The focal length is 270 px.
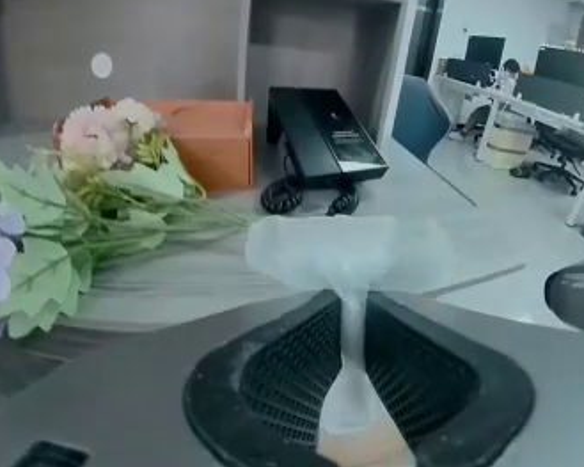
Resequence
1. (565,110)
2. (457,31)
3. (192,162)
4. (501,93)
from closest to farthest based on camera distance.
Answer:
(192,162) → (565,110) → (501,93) → (457,31)

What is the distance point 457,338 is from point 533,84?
104.64 inches

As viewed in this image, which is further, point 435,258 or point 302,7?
point 302,7

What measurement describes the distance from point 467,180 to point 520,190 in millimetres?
537

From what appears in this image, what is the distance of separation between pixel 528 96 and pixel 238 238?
8.632 ft

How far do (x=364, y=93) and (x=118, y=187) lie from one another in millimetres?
476

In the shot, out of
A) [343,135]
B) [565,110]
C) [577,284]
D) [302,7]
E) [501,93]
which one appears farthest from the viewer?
[501,93]

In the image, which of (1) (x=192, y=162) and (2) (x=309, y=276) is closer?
(2) (x=309, y=276)

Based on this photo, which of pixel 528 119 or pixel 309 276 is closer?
pixel 309 276

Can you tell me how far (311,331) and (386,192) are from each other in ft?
0.972

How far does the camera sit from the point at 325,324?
0.343ft

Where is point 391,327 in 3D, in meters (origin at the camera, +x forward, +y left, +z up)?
(0.094, -0.034, -0.036)

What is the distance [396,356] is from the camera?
92 mm

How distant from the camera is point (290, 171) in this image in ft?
1.089

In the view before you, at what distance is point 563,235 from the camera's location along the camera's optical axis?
1376 millimetres

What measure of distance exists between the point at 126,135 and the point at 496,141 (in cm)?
295.2

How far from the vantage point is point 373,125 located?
47.0 centimetres

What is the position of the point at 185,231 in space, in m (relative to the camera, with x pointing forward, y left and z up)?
(0.264, 0.103, -0.001)

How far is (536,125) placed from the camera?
1.887m

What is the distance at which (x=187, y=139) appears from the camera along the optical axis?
281 mm

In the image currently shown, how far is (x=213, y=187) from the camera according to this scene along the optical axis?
1.054ft

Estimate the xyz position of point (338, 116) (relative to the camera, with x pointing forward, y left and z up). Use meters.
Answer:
(0.362, -0.065, 0.172)

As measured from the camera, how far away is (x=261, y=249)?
11.9cm
